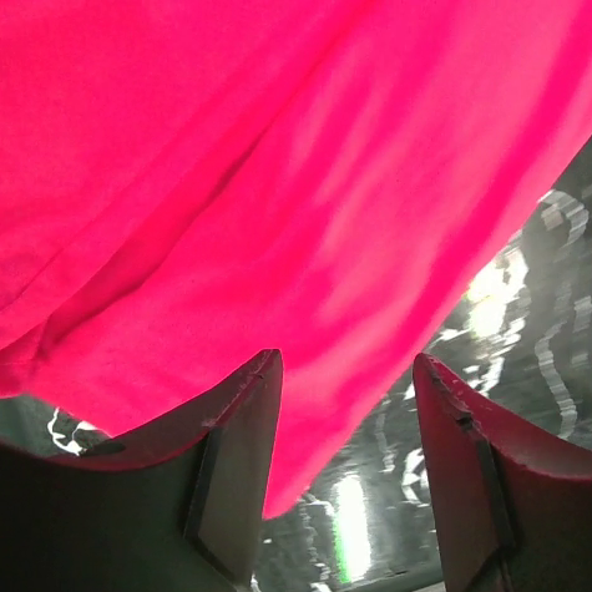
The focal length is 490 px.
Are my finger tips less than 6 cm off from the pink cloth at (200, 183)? No.
